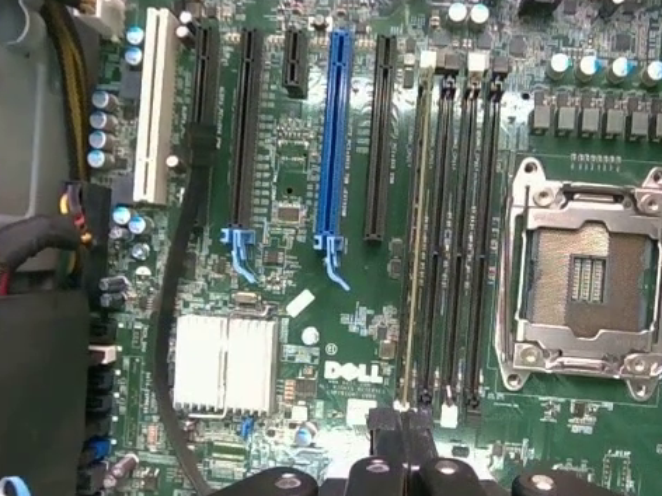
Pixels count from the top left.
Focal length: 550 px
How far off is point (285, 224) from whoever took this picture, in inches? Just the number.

10.1

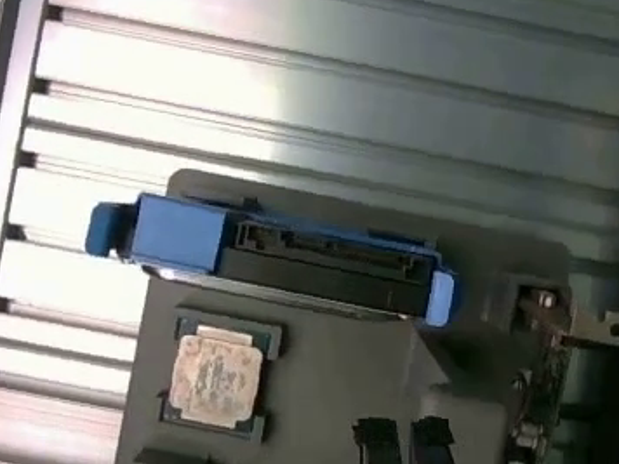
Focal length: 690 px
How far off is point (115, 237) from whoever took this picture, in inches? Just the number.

8.3

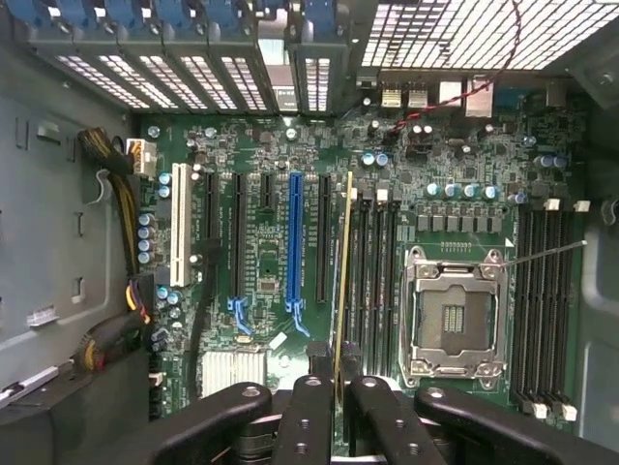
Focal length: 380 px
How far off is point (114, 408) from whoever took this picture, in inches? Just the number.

8.6

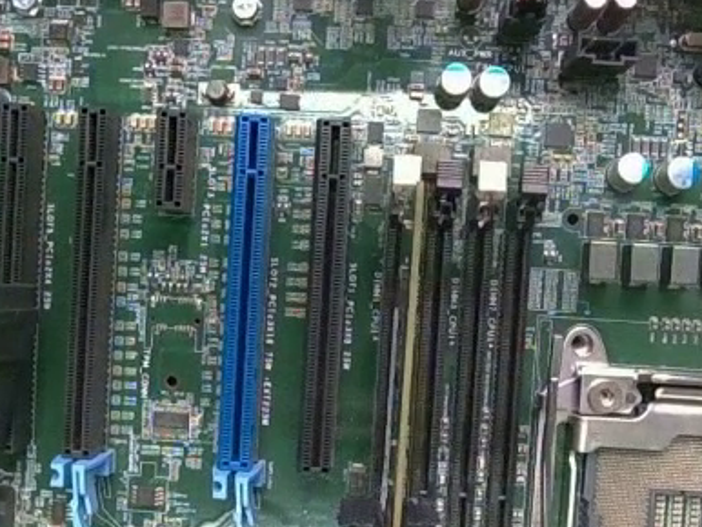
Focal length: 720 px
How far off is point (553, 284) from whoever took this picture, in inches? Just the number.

7.4

